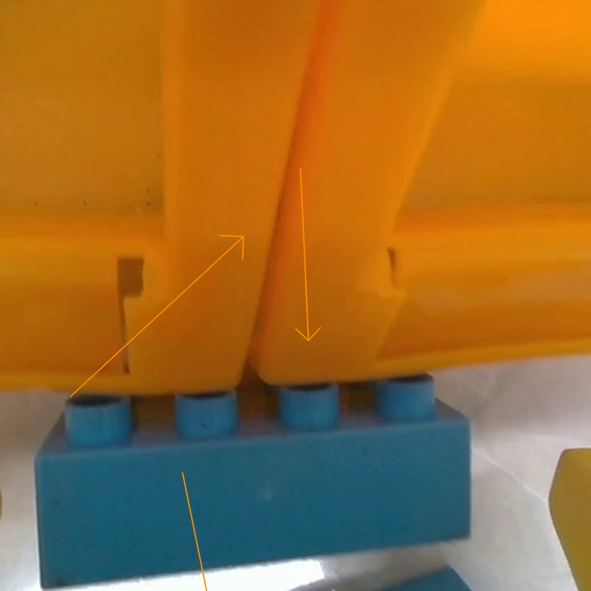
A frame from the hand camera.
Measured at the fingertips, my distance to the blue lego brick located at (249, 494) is 1.2 cm.
